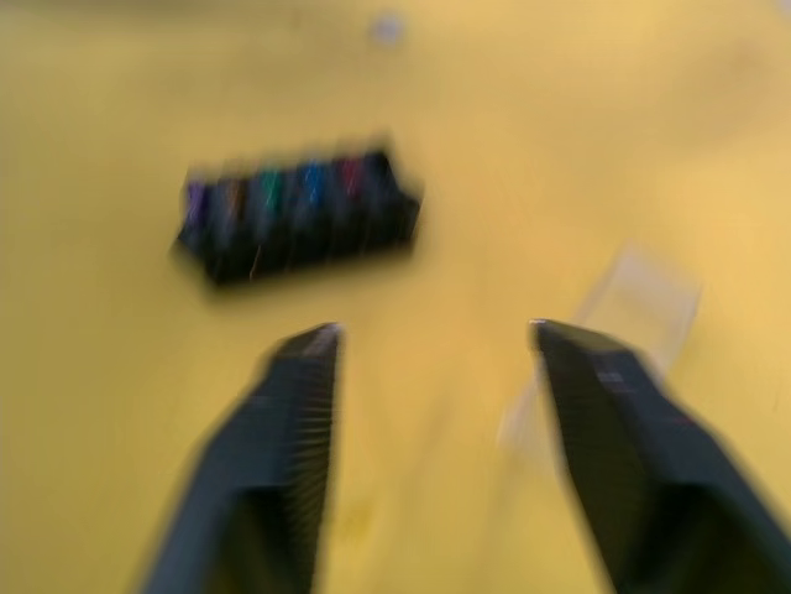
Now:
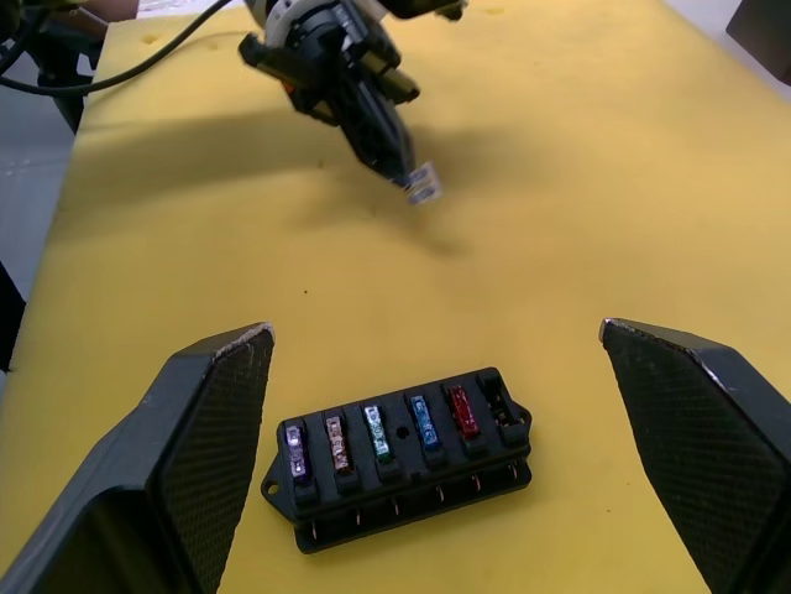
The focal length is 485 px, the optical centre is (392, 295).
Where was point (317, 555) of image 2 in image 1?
[212, 296]
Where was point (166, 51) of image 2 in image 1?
out of view
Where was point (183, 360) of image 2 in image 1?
on the gripper
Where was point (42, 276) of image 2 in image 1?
out of view
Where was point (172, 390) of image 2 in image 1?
on the gripper
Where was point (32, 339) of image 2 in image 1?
out of view
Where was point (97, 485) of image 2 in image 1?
on the gripper
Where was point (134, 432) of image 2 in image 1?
on the gripper
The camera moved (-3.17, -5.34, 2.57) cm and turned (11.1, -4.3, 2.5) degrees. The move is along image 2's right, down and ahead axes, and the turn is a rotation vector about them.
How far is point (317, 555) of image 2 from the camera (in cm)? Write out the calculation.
Same point in image 1: (212, 296)
Lens distortion: small
Corrected for the turn = (212, 296) rotated by (-11.1, 4.3, -2.5) degrees = (251, 397)
Disparity in y = 397 - 555 = -158 px
Pixels from centre = 397 - 295 = 102 px
Depth = (focal length * move down - pixels from centre * move ahead) / disparity = (485 * (-5.34) - 102 * 2.57) / (-158) = (-2589.9 - 262.14) / (-158) = -2852.04 / (-158) = 18.1 cm
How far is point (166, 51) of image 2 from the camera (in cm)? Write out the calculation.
Same point in image 1: out of view, so can't triangulate
Depth ≈ 40.0 cm
